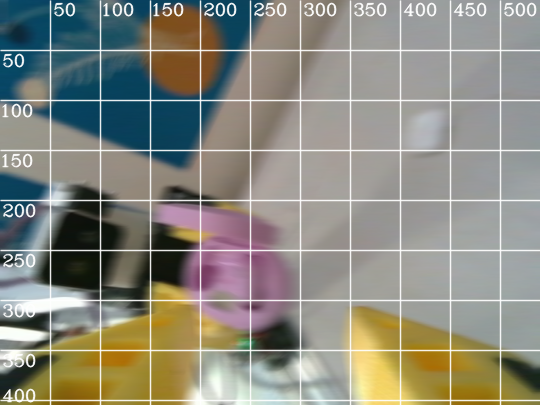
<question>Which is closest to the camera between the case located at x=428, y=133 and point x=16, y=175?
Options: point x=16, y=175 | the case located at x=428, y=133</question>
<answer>the case located at x=428, y=133</answer>
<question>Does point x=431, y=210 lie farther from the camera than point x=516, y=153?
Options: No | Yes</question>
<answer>Yes</answer>
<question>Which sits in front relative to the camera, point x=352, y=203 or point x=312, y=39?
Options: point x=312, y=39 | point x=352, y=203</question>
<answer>point x=352, y=203</answer>
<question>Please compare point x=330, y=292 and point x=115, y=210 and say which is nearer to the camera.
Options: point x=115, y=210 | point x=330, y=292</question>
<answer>point x=115, y=210</answer>
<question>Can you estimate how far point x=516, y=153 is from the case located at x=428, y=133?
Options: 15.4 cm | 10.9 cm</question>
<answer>10.9 cm</answer>
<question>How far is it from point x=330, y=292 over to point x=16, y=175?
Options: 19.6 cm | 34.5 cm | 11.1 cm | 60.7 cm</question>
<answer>60.7 cm</answer>
